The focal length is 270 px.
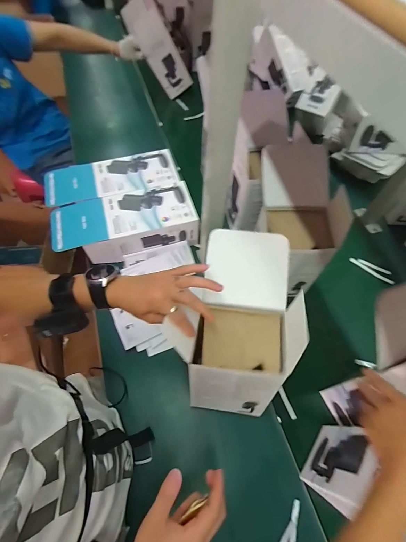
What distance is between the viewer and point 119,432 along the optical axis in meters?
0.42

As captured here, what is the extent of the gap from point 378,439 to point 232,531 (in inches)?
13.83

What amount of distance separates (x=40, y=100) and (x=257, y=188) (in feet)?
3.45

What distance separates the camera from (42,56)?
1125 mm

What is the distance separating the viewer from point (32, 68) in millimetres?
1181

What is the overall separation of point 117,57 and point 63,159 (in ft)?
1.54

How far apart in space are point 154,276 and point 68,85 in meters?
1.31

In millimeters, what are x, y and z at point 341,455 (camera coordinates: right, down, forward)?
(239, 318, 471)

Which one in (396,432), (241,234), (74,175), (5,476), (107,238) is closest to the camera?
(5,476)

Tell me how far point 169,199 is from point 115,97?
0.87m

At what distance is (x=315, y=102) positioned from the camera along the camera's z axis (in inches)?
40.24

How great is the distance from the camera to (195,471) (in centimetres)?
56.2

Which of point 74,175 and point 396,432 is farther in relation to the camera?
point 74,175

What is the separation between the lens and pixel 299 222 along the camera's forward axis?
0.60 m

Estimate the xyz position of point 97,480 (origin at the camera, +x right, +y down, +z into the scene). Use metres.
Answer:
(-0.143, 0.284, 0.370)

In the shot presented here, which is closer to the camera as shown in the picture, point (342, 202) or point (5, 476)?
point (5, 476)

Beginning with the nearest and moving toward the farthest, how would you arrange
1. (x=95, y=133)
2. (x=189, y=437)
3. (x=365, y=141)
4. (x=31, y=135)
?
1. (x=189, y=437)
2. (x=365, y=141)
3. (x=31, y=135)
4. (x=95, y=133)

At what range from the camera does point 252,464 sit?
1.821ft

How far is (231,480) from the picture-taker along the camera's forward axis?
1.799ft

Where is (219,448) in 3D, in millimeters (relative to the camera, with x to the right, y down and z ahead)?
(35, 374, 573)

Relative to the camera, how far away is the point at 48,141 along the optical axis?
1148 millimetres

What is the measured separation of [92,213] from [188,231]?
0.26m
